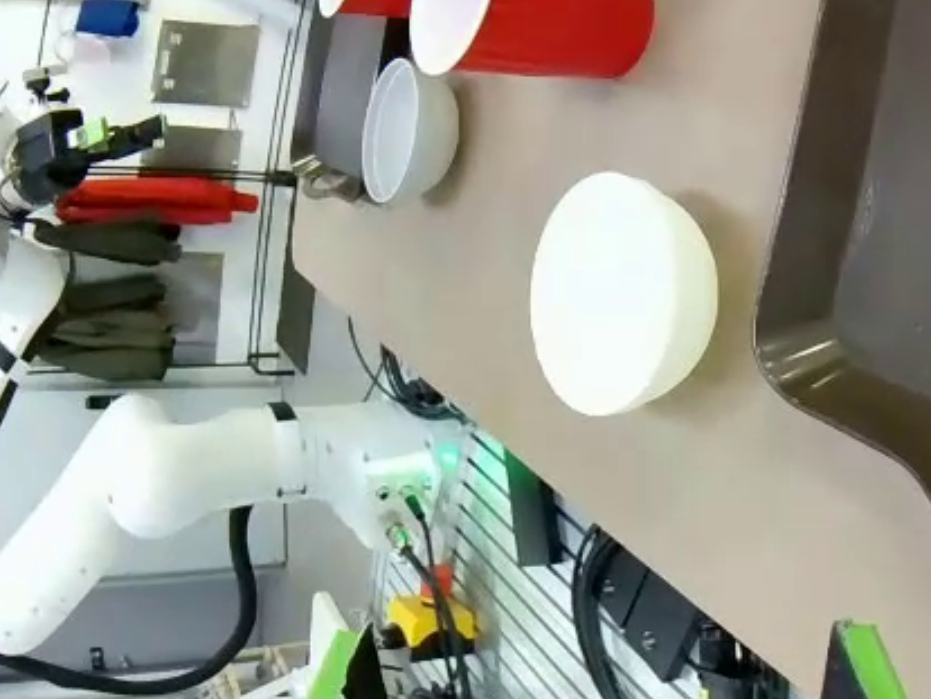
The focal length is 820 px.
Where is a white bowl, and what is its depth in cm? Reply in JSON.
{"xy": [624, 295], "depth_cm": 36.1}
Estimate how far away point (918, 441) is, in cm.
27.4
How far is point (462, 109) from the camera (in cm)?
60.1
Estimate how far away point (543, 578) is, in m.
0.802
